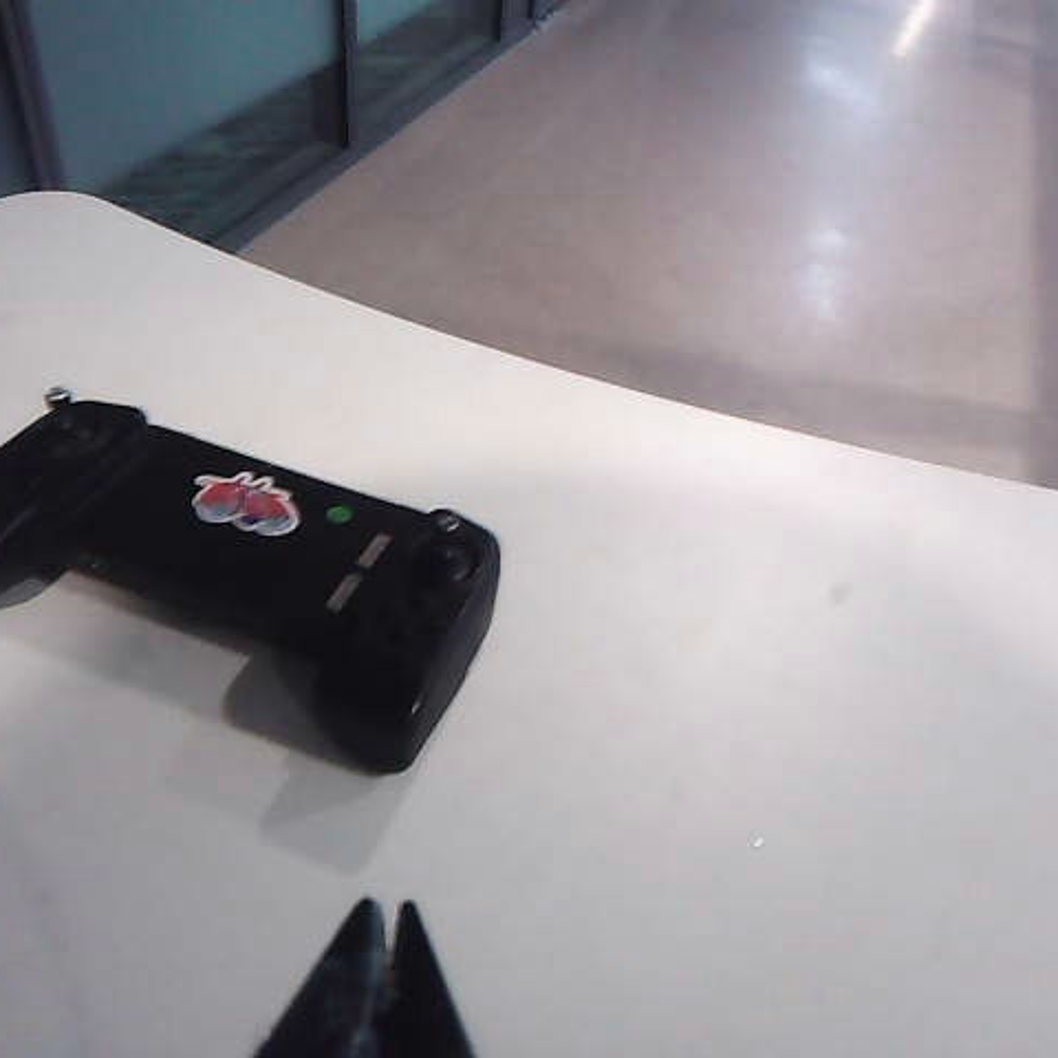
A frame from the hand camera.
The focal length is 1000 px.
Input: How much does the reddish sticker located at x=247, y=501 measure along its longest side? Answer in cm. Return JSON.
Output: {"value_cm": 4.3}
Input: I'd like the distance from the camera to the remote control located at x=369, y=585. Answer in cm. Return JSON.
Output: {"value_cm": 37.5}
